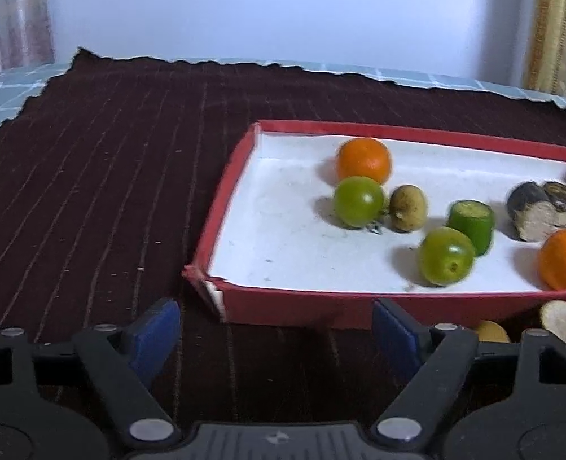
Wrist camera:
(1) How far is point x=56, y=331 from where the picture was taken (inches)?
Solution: Estimated at 7.4 in.
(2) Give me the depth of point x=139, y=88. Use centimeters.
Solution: Point x=139, y=88 sits about 51.7 cm away.
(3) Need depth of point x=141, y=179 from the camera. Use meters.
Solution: 0.321 m, roughly.
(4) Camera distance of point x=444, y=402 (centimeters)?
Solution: Somewhere near 6.6 cm.
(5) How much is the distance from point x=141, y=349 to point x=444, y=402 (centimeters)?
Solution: roughly 7.3 cm
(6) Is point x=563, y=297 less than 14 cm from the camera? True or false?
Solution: false
